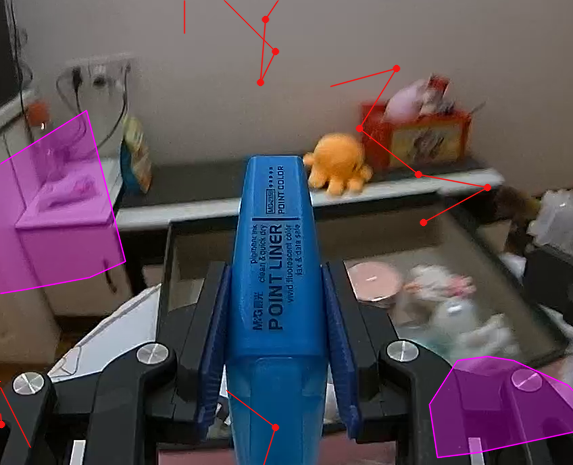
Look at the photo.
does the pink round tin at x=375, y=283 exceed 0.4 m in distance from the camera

no

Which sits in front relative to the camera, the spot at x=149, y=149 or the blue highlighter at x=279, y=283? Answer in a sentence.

Looking at the spot at x=149, y=149 and the blue highlighter at x=279, y=283, the camera sits closer to the blue highlighter at x=279, y=283.

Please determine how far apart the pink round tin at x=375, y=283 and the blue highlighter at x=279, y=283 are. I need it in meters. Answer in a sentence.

The direct distance between the pink round tin at x=375, y=283 and the blue highlighter at x=279, y=283 works out to 0.209 m.

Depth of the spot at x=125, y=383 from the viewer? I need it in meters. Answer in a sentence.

The spot at x=125, y=383 lies at roughly 0.072 m from the camera.

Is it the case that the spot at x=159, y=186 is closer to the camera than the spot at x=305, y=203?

no

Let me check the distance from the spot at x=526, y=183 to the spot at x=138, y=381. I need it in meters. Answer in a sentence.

The 3D distance between the spot at x=526, y=183 and the spot at x=138, y=381 comes to 1.974 m.

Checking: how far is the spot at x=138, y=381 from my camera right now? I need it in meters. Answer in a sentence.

From the lens, the spot at x=138, y=381 is about 0.073 m away.

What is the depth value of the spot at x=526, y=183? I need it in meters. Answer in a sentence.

From the lens, the spot at x=526, y=183 is about 1.677 m away.

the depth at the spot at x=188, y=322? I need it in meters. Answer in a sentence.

From the look of it, the spot at x=188, y=322 is 0.094 m from the camera.

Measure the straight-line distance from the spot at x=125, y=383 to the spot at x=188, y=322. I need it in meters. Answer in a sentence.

The spot at x=125, y=383 and the spot at x=188, y=322 sit about 0.025 m from each other.

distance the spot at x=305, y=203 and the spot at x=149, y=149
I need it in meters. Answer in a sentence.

Measured point to point, the spot at x=305, y=203 and the spot at x=149, y=149 are 1.293 m apart.

